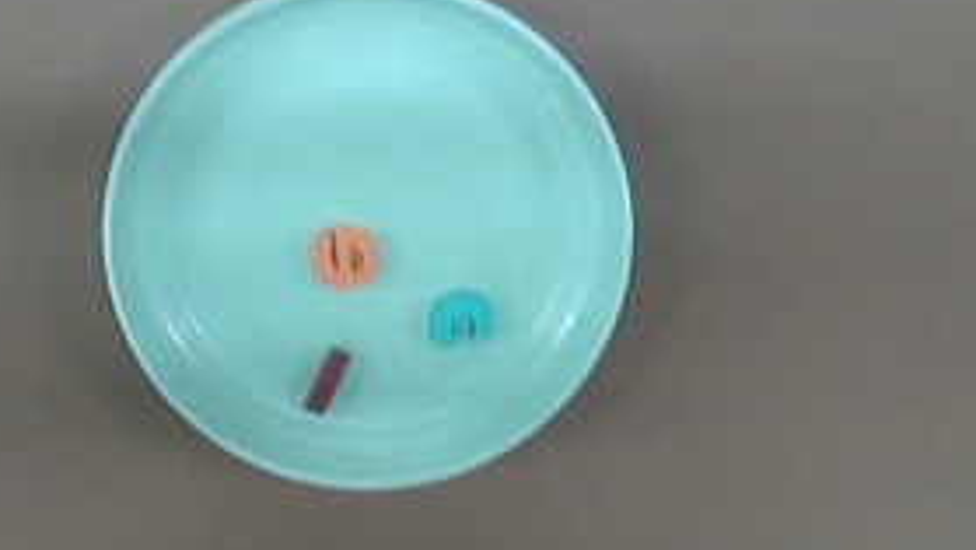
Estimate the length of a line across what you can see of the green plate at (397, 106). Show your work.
Physical span ~ 19.7 cm
Edges: (103, 232), (631, 232)
Apparent span = 631 - 103 = 528 px
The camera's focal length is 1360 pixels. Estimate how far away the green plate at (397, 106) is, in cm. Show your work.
Distance from the camera = focal length * physical span / apparent span = 1360 * 19.7 / 528 = 50.7 cm
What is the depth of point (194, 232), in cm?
52.0
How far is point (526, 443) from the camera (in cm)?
55.8
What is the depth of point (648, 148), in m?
0.528
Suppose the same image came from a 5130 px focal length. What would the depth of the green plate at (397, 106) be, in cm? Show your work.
Distance from the camera = focal length * physical span / apparent span = 5130 * 19.7 / 528 = 191.4 cm
